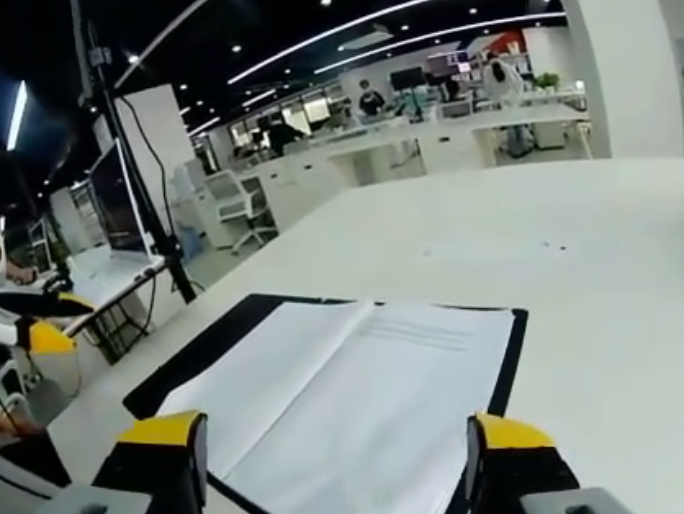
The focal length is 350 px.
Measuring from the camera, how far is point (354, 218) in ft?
2.98

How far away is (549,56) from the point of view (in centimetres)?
501.6

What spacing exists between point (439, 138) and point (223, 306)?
209.2cm

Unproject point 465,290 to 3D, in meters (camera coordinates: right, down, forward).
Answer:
(0.167, 0.044, 0.446)

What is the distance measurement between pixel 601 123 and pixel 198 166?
4053mm

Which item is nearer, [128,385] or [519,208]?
[128,385]

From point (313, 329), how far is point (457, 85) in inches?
170.31

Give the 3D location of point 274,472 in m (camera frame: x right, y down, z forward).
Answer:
(-0.058, 0.186, 0.255)

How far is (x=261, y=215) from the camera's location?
136.00 inches

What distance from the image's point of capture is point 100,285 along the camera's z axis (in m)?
0.59

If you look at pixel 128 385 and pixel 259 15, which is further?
pixel 259 15

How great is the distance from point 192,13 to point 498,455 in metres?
4.05

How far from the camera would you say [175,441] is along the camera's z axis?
0.231 ft

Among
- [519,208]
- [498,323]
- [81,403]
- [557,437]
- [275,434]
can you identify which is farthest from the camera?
[519,208]

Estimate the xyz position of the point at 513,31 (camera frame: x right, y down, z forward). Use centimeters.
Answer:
(337.8, -444.2, 514.0)

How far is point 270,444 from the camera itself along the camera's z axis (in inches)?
11.29

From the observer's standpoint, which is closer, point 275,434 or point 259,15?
point 275,434

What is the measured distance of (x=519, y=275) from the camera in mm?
432

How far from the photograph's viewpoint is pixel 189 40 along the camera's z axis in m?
3.66

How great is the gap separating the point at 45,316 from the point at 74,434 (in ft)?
0.72

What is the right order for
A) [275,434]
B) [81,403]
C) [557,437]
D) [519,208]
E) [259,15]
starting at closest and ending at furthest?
1. [557,437]
2. [275,434]
3. [81,403]
4. [519,208]
5. [259,15]

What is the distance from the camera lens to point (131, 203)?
540mm

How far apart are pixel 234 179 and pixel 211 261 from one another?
938 mm
